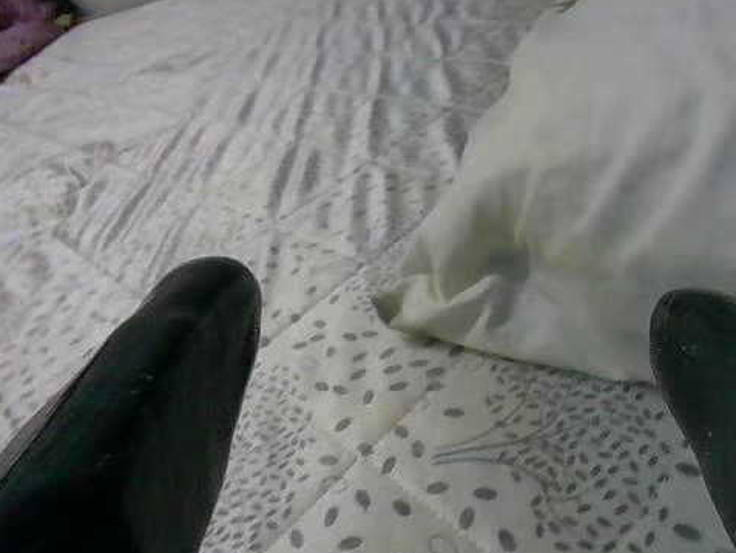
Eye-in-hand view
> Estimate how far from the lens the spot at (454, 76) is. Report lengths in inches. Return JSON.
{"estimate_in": 23.5}
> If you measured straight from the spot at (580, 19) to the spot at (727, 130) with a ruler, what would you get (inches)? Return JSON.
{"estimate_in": 4.3}
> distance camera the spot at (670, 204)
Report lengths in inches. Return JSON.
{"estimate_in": 8.0}
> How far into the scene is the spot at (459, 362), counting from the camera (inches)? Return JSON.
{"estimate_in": 11.8}
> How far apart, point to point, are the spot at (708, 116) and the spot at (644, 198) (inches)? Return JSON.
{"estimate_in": 1.3}
